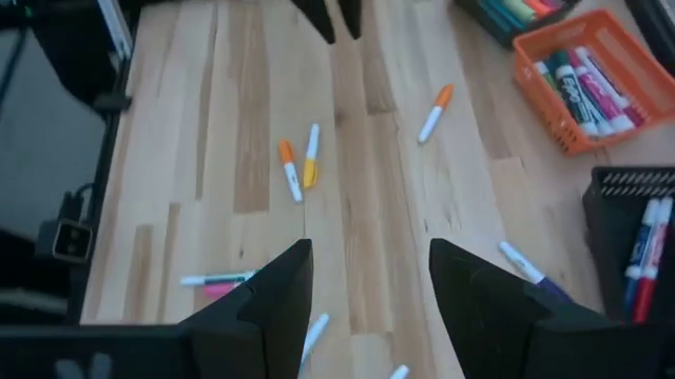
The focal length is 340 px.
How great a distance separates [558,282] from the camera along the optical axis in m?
0.34

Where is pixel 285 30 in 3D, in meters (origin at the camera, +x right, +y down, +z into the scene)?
(-0.081, -0.244, 0.518)

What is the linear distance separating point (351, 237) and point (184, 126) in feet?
0.94

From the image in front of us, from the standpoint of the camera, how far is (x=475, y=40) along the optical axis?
46.1 centimetres

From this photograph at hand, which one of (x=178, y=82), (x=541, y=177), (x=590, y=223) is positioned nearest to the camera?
(x=590, y=223)

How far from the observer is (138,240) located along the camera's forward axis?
42.1cm

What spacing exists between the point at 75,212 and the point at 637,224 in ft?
2.11

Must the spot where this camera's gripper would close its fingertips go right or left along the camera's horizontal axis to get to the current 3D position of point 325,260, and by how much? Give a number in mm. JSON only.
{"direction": "left", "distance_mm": 25}

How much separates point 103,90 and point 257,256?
37.2cm

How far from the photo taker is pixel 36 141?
49.2 cm

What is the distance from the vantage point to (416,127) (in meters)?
0.42

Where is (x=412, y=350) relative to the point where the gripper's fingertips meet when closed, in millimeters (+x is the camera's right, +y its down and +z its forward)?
(62, 139, 225)

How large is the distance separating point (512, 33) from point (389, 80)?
160mm

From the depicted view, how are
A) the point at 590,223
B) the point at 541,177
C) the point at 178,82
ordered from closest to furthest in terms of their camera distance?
the point at 590,223, the point at 541,177, the point at 178,82

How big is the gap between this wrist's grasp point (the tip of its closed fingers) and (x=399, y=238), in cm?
27.6

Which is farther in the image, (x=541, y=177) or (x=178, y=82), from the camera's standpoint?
(x=178, y=82)

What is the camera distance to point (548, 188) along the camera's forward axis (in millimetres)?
374

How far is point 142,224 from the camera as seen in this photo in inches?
16.87

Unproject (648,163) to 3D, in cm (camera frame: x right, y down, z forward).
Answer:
(33.7, -2.9, 36.8)

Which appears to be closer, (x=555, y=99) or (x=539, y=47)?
(x=555, y=99)

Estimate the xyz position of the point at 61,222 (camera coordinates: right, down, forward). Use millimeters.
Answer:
(-319, 37, 390)

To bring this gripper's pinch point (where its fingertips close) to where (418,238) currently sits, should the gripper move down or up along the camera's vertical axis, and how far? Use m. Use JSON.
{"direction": "down", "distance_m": 0.034}

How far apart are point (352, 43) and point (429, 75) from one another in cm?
12.2

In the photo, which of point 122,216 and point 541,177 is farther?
point 122,216

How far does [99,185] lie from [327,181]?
0.31m

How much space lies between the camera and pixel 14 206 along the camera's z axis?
17.66 inches

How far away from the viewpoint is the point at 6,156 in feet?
1.59
